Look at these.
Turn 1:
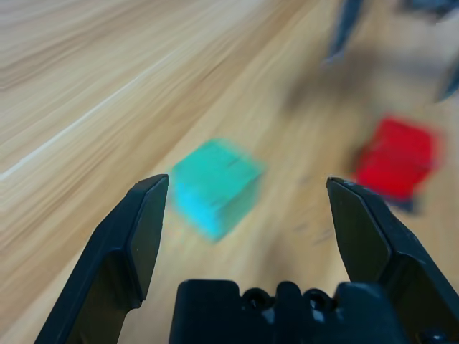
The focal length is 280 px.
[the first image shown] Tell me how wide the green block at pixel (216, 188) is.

2.2 inches.

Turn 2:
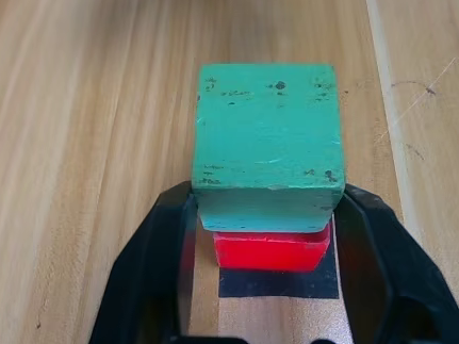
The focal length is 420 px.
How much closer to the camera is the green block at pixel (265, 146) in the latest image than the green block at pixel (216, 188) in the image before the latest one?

1.9 inches.

